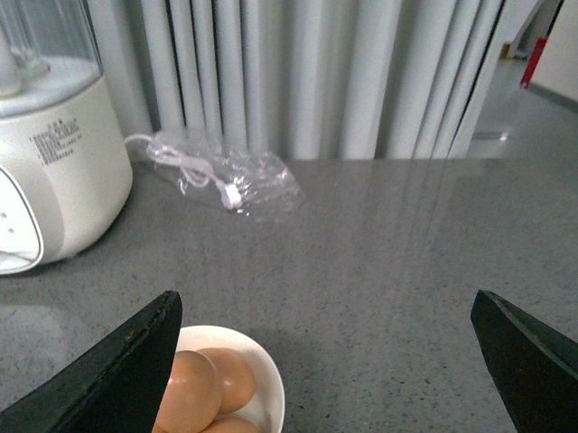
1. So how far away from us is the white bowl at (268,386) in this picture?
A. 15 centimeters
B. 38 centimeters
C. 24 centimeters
C
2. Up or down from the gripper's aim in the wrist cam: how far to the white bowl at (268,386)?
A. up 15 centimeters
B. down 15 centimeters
B
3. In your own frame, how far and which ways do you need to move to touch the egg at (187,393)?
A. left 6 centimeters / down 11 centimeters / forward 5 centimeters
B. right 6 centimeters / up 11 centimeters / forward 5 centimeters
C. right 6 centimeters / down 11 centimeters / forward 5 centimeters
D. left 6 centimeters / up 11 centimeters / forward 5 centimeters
A
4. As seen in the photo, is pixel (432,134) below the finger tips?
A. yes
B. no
B
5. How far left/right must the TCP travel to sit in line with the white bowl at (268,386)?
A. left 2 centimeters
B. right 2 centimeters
A
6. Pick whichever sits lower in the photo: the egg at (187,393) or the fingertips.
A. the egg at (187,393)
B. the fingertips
A
